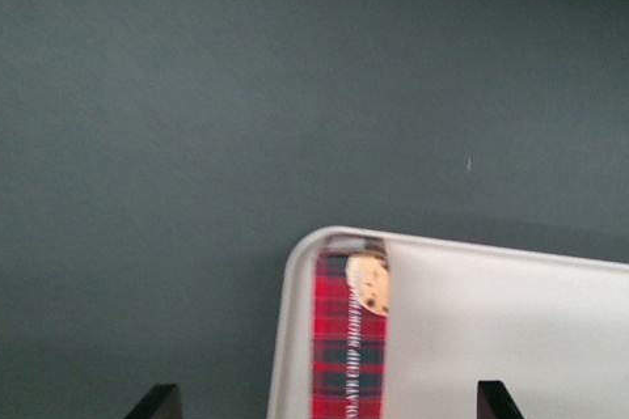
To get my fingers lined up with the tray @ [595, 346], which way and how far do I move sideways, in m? Right: 0.158 m.
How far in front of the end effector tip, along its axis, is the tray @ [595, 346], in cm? Approx. 14.4 cm.
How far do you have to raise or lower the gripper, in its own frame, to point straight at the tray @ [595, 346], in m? Down: 0.050 m.
